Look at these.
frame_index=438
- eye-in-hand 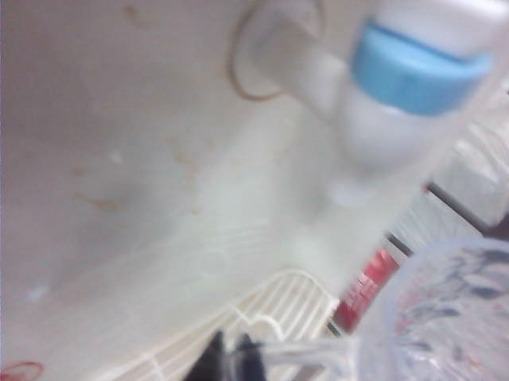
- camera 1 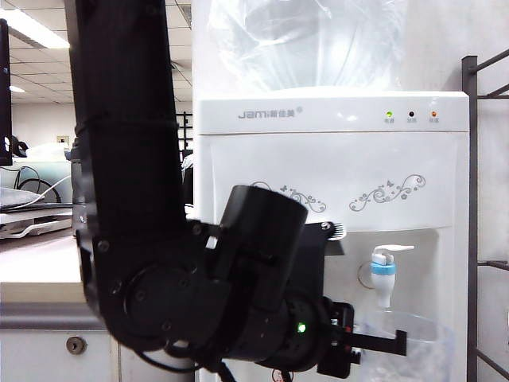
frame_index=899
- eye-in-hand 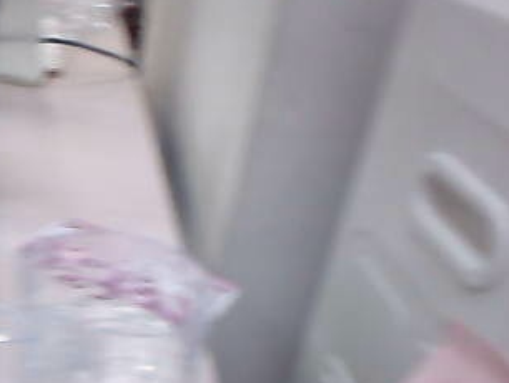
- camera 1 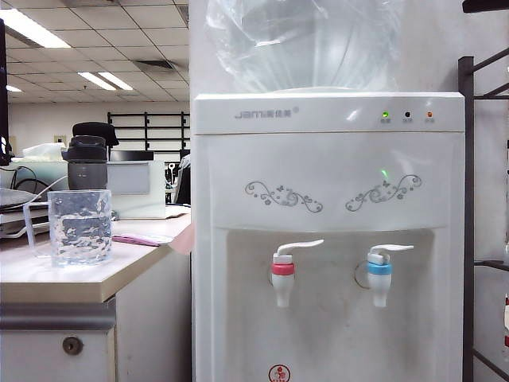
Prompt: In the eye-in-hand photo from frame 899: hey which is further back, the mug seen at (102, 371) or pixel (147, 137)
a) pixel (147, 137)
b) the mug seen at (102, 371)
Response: a

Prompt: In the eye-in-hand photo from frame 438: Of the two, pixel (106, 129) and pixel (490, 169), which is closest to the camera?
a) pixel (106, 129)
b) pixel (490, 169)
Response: a

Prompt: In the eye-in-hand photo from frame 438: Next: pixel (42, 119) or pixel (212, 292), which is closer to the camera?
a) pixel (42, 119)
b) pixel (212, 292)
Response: a

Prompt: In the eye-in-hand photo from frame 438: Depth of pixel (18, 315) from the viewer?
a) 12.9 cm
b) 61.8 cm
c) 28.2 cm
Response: a

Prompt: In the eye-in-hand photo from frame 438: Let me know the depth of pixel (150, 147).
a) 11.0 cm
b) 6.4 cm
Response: a

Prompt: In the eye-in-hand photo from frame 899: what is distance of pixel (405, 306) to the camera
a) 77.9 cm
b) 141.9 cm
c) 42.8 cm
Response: c

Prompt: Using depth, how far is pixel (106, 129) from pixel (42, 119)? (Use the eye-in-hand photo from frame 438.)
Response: 1.5 cm

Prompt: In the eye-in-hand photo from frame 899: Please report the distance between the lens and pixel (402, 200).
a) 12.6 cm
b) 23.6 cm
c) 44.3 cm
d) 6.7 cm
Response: c

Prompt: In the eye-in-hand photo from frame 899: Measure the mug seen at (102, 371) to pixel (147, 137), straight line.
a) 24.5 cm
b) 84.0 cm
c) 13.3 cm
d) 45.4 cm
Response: d

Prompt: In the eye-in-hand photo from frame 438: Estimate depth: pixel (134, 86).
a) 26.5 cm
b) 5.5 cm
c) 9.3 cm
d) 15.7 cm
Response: c

